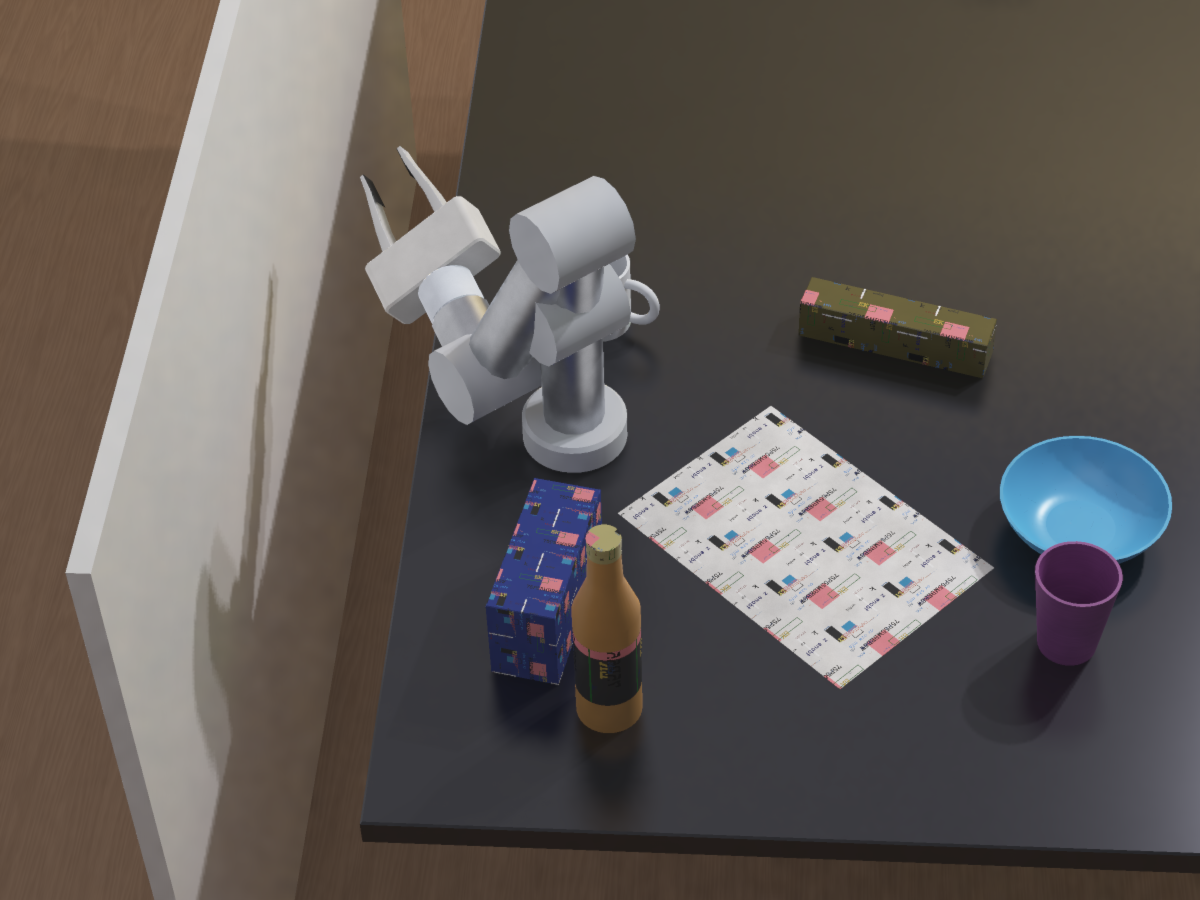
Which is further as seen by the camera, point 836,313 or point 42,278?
point 42,278

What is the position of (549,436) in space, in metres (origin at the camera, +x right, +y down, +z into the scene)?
(-0.049, -0.013, 2.482)

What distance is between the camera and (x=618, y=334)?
262.3 centimetres

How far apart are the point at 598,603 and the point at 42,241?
1.805 metres

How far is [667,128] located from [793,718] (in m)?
0.838

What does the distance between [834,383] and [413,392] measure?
1.034 metres

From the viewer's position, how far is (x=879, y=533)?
243.2 cm

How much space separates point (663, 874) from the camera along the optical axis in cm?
293.2

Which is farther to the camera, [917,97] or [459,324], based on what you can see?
[917,97]

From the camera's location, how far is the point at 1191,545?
241.2 centimetres

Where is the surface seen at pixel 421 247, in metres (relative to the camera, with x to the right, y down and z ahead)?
(-0.178, -0.202, 2.533)

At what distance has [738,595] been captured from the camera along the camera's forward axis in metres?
2.383

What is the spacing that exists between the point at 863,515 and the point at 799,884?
642mm

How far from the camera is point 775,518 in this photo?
2.448 m

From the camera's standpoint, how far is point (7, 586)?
3257 mm

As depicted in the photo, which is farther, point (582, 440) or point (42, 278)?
point (42, 278)

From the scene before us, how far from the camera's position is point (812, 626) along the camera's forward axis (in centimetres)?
235.5
